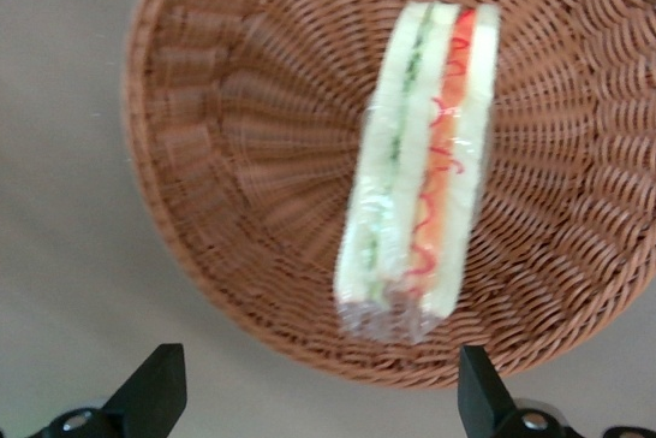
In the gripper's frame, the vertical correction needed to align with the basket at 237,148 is 0.06 metres up.
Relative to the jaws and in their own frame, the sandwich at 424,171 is 0.04 metres right, 0.06 metres up and 0.03 metres forward.
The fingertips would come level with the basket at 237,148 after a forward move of 0.14 metres.
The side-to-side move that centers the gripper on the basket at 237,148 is 0.06 metres left.
